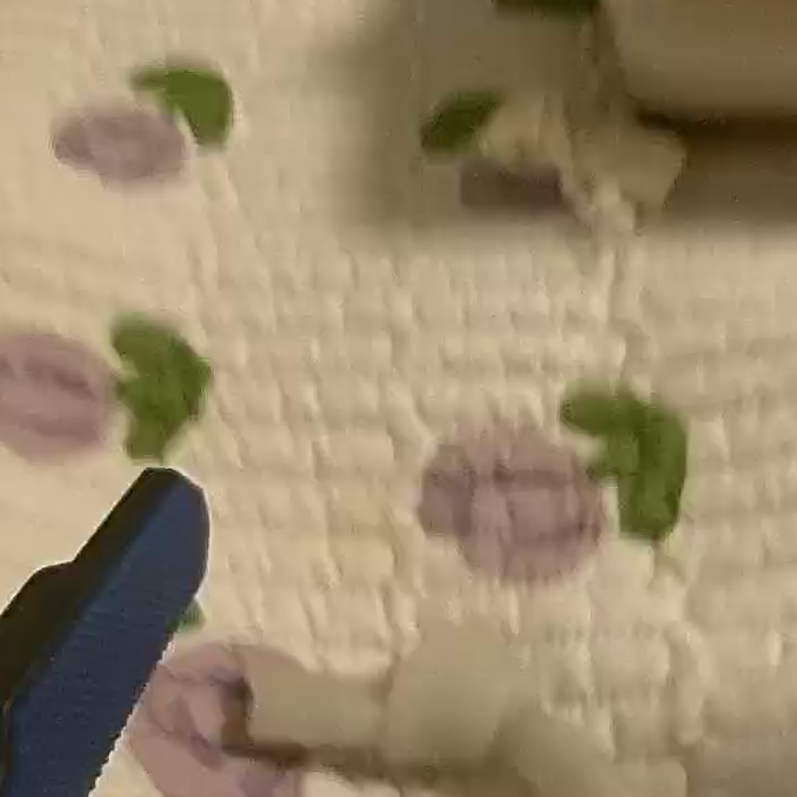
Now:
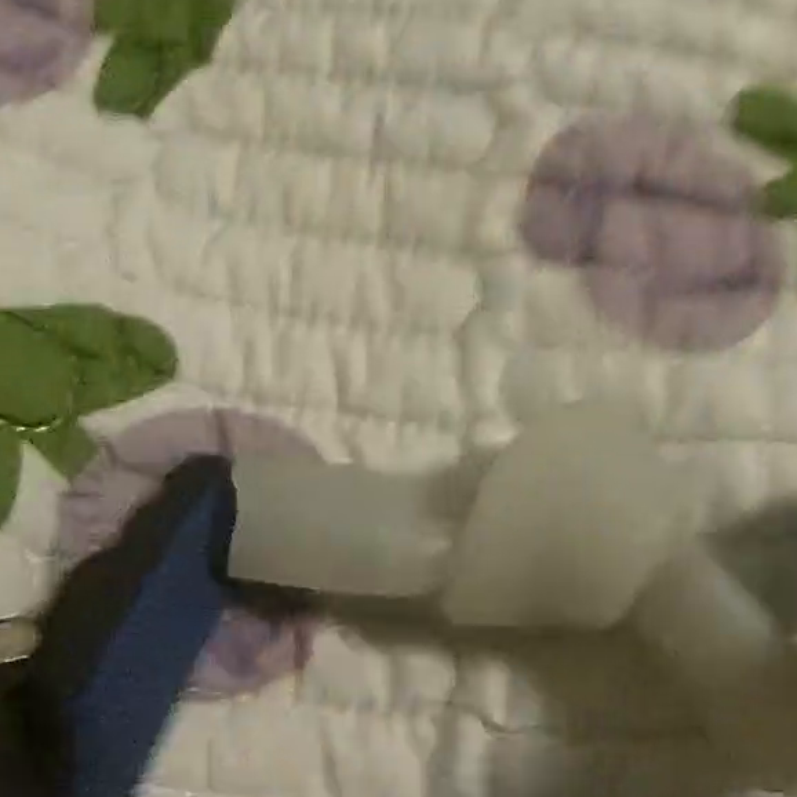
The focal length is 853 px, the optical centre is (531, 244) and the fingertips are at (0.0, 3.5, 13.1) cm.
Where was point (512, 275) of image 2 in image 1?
[414, 546]
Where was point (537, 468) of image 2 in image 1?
[429, 659]
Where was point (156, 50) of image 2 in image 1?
[161, 412]
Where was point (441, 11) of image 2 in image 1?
[351, 367]
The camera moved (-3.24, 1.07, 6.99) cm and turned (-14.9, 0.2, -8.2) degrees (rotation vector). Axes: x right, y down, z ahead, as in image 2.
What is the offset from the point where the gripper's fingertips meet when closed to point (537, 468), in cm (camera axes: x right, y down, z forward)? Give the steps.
Same point in image 1: (429, 659)
Lens distortion: too large to triangulate
Depth ≈ 10.3 cm
Right of the camera = (x - centre x) * depth / focal length = (537 - 531) * 10.3 / 853 = 0.1 cm
Down from the camera = (y - centre y) * depth / focal length = (468 - 244) * 10.3 / 853 = 2.7 cm
From the fingertips = (right, down, depth) - fingertips = (0.1, 2.7, 10.3) - (0.0, 3.5, 13.1) = (0.1, -0.8, -2.8) cm
Is that point where the fingertips would close? maybe
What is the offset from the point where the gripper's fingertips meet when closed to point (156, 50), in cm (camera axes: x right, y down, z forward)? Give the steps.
Same point in image 1: (161, 412)
Lens distortion: too large to triangulate
Depth ≈ 13.6 cm
Right of the camera ≈ -6.5 cm
Down from the camera ≈ -3.4 cm
From the fingertips = (right, down, depth) - fingertips = (-6.5, -3.4, 13.6) - (0.0, 3.5, 13.1) = (-6.5, -6.9, 0.5) cm
Is that point where the fingertips would close? no
